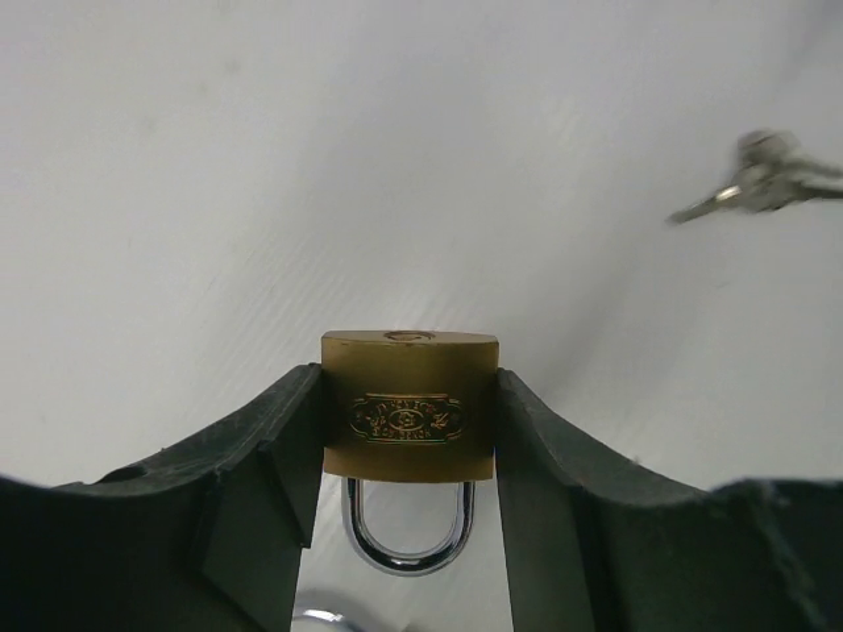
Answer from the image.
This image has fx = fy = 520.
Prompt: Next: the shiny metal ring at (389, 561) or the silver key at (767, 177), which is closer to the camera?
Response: the shiny metal ring

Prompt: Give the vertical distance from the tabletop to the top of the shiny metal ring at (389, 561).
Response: about 2.5 in

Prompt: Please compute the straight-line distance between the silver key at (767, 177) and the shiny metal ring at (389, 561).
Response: about 8.2 in

